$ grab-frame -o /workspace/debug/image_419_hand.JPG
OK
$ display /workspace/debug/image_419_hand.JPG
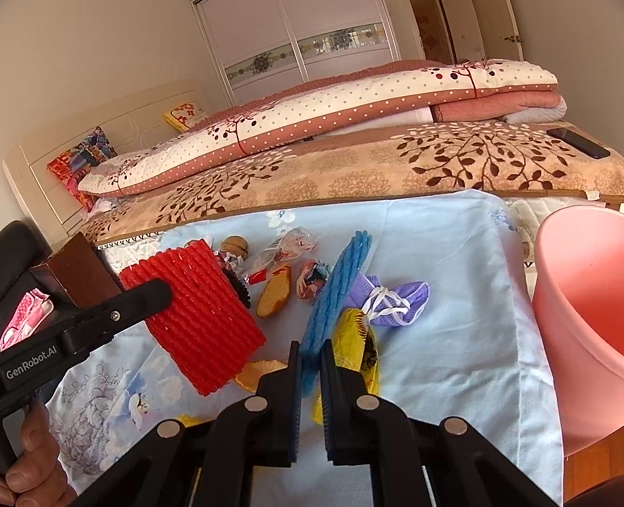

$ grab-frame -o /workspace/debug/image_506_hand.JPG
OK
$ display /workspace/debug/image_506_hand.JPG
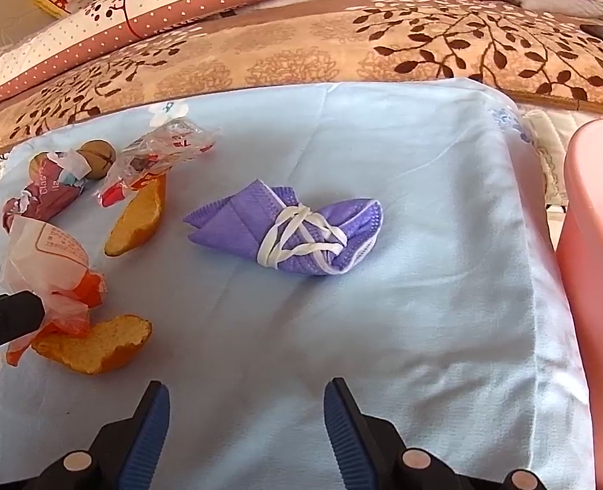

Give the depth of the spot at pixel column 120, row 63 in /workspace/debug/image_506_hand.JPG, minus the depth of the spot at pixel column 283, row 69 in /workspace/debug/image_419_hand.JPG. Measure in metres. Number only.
-1.797
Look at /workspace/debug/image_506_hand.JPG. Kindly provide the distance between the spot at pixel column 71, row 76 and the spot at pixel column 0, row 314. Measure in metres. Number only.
0.682
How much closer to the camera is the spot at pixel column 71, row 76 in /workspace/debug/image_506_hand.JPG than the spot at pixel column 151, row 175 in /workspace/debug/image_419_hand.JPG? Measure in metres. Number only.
0.280
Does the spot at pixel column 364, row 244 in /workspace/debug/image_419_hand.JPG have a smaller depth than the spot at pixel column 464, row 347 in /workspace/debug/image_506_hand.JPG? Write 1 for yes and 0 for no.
0
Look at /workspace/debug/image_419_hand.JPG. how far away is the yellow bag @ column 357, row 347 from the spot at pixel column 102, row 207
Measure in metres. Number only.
1.370
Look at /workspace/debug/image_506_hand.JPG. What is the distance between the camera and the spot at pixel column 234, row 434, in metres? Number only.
0.126
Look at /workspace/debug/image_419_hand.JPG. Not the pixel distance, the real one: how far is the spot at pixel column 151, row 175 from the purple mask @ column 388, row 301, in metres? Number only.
0.974
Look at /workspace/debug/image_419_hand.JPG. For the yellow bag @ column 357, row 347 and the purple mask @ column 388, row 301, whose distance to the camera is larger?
purple mask
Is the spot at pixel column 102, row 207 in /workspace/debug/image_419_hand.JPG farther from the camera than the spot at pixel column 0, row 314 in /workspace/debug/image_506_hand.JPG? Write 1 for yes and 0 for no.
1
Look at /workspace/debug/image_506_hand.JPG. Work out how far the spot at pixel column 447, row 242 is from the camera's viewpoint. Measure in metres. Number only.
0.177
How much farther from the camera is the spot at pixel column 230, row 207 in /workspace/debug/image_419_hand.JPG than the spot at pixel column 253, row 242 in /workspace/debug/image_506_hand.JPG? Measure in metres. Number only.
0.380
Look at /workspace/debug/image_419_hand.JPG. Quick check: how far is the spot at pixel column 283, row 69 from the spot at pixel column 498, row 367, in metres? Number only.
2.903
